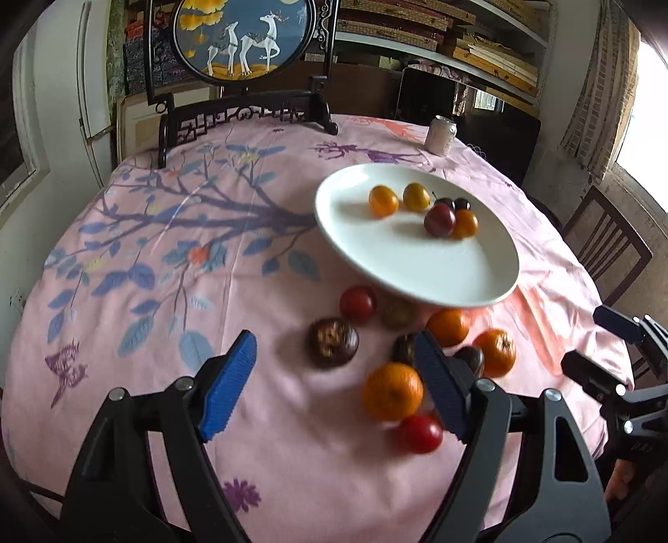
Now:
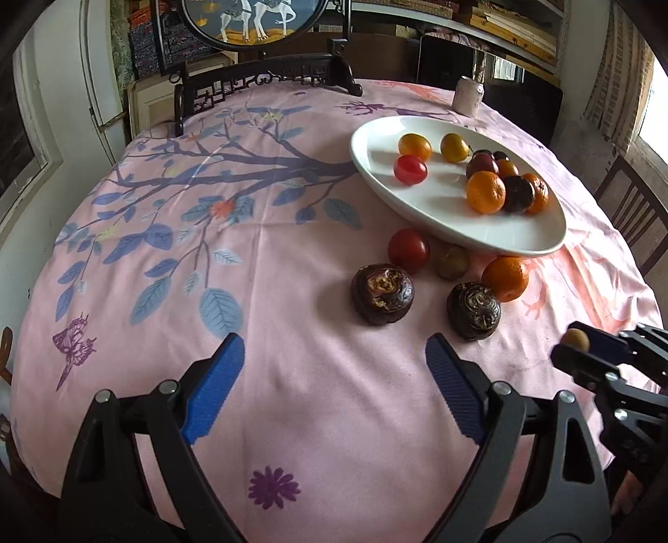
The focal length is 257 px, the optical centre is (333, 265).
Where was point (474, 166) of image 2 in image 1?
[432, 217]
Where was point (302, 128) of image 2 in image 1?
[275, 173]
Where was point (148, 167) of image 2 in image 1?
[131, 199]
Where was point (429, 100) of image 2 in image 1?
[403, 139]
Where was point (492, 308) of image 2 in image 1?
hidden
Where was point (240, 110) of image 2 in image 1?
[220, 146]
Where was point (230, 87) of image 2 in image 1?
[212, 121]
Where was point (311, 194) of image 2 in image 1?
[277, 245]
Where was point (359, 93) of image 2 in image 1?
[335, 132]
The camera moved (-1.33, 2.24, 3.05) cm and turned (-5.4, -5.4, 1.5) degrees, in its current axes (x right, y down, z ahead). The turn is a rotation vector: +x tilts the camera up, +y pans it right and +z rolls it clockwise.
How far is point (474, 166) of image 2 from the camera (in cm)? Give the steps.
Same point in image 1: (432, 217)
Lens distortion: too large to triangulate
Estimated depth: about 23.1 cm
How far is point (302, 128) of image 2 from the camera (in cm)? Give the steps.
Same point in image 1: (275, 173)
Lens distortion: too large to triangulate
Estimated depth: about 32.2 cm
